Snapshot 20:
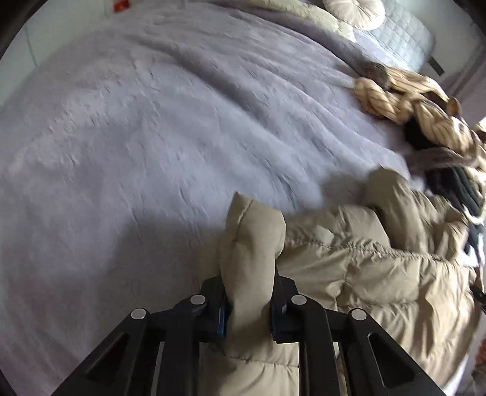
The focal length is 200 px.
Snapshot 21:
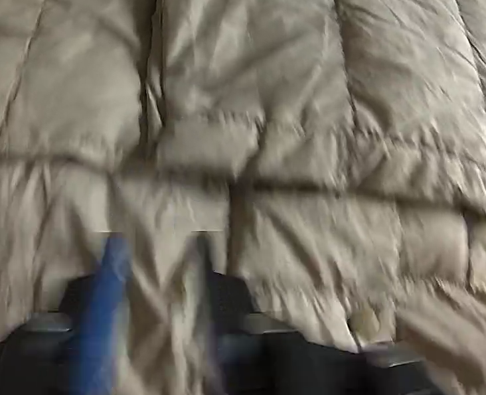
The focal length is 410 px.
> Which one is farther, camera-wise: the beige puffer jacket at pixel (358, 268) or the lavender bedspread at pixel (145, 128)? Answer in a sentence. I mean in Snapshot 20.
The farther one is the lavender bedspread.
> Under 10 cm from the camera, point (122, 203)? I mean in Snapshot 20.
No.
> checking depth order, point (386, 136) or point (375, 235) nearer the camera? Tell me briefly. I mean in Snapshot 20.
Point (375, 235), I think.
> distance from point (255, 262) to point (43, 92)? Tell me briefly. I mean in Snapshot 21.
Roughly 11.9 cm in a straight line.
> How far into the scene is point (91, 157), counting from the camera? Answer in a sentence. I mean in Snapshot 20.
Point (91, 157) sits about 16.3 cm away.
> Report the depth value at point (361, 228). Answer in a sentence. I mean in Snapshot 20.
That's 14.4 cm.
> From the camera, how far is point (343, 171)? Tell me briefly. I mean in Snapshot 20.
About 22.6 cm from the camera.
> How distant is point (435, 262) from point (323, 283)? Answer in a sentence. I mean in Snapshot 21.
My estimate is 6.8 cm.
